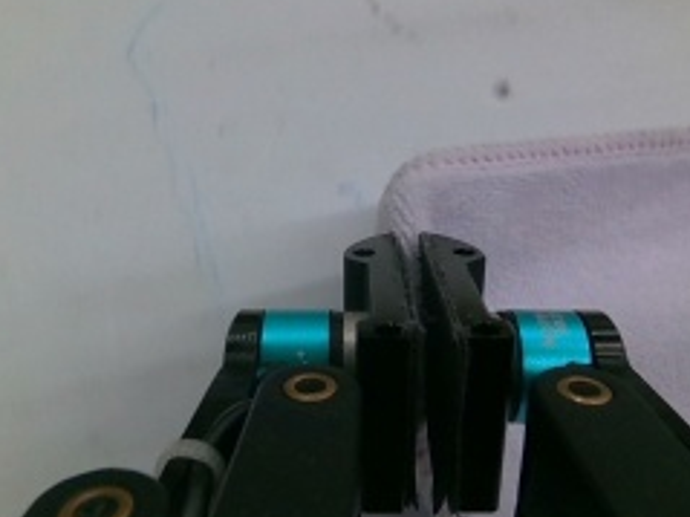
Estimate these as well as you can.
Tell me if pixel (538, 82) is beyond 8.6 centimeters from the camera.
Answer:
yes
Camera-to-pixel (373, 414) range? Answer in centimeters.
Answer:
Depth: 8.0 centimeters.
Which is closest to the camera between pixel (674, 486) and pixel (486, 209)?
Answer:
Pixel (674, 486), by the look of it.
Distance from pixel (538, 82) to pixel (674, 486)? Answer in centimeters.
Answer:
Roughly 14.2 centimeters in a straight line.
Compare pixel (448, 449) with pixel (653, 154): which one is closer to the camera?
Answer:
Pixel (448, 449) sits closer.
